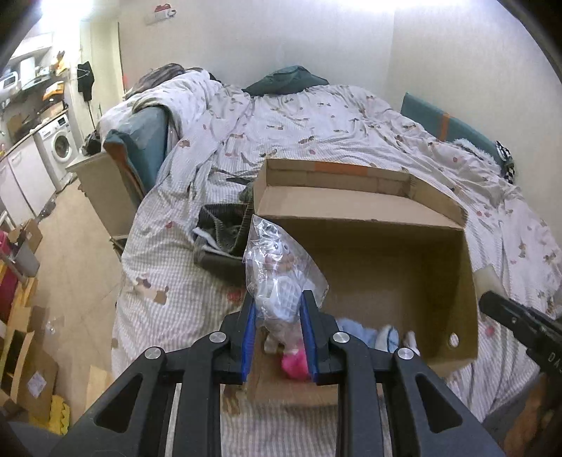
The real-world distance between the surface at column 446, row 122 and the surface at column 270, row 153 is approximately 1099 mm.
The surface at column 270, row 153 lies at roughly 650 mm from the camera.
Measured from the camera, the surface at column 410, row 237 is 247 mm away.
